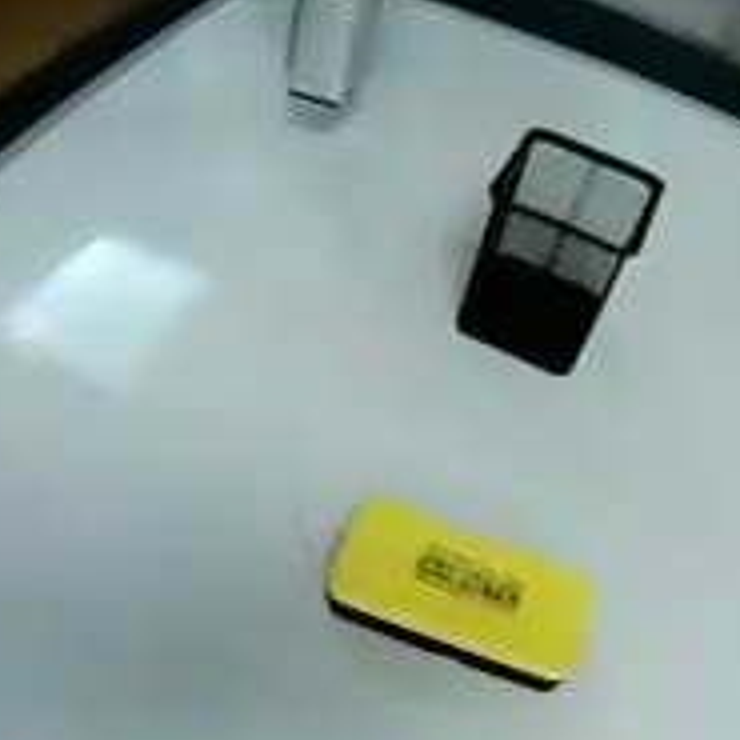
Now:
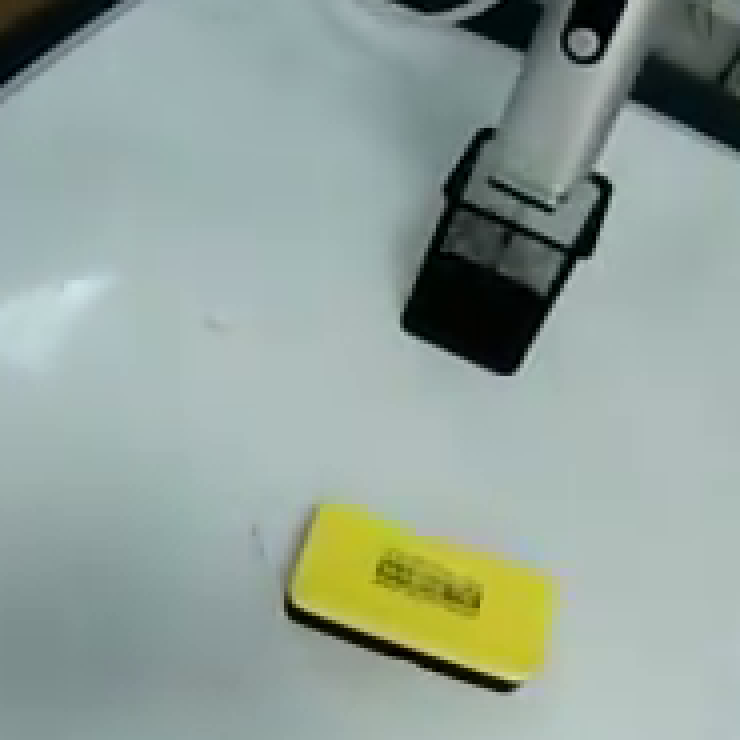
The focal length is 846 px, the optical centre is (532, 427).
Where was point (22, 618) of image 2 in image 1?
[71, 607]
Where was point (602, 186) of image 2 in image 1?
[652, 183]
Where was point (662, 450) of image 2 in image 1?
[718, 451]
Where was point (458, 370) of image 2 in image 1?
[512, 369]
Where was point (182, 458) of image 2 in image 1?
[234, 456]
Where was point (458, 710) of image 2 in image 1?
[497, 707]
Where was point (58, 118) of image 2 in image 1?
[121, 130]
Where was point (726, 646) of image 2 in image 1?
out of view
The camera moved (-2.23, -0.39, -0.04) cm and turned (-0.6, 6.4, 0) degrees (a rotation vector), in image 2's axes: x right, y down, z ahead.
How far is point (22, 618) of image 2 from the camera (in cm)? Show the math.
Match in image 1: (71, 607)
Lens distortion: too large to triangulate
Depth by eye ≈ 29.3 cm
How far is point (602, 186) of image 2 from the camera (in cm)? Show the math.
Match in image 1: (652, 183)
Lens distortion: too large to triangulate
Depth by eye ≈ 43.5 cm
